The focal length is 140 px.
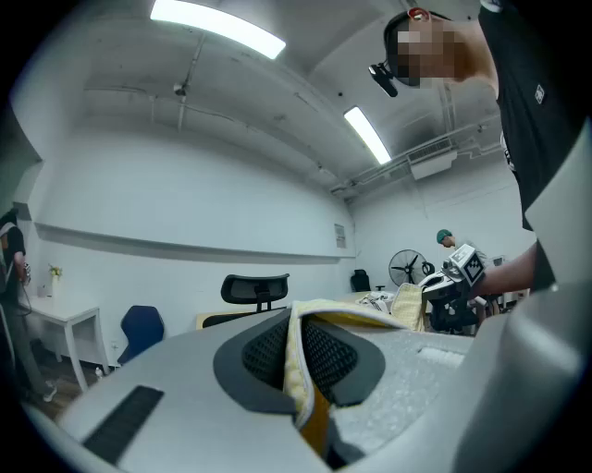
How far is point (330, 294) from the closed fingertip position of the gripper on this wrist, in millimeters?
2894

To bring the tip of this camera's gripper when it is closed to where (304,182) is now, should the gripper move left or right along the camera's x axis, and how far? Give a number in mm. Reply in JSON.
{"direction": "right", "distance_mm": 186}

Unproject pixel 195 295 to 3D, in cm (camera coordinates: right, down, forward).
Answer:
(-113.1, 65.2, 133.6)

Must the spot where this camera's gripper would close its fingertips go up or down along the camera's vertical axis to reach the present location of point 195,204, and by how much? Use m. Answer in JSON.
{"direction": "up", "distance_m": 0.444}

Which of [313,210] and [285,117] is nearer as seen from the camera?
[285,117]

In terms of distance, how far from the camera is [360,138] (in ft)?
6.516

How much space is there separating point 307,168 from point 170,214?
2347 mm

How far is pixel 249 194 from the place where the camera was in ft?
6.197

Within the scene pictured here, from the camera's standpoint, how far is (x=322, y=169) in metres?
2.375

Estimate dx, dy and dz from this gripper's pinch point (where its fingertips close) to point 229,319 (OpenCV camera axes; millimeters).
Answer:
(-295, 306, 426)

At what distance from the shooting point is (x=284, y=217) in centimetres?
220.4

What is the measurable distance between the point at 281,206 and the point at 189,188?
4.370ft

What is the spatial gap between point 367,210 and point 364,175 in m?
0.882

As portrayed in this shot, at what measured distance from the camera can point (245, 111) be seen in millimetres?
1532

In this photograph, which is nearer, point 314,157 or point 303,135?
point 303,135

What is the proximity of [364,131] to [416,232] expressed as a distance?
2.260 m

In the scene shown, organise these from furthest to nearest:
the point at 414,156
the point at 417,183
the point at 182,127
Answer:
the point at 417,183, the point at 414,156, the point at 182,127

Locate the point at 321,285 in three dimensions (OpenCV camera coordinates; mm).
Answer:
(501, 918, 2573)

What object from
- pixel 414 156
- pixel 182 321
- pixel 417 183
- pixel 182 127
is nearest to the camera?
pixel 182 321

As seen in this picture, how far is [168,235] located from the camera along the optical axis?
1.182m

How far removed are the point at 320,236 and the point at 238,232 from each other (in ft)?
5.085

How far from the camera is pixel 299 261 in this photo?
2.364 metres

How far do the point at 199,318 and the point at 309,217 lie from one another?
7.418 feet

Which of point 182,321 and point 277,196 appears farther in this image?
point 277,196

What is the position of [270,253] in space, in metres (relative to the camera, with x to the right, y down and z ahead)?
(-0.350, 0.222, 1.967)

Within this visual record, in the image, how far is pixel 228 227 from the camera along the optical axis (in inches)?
63.99

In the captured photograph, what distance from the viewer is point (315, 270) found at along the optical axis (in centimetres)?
256.6
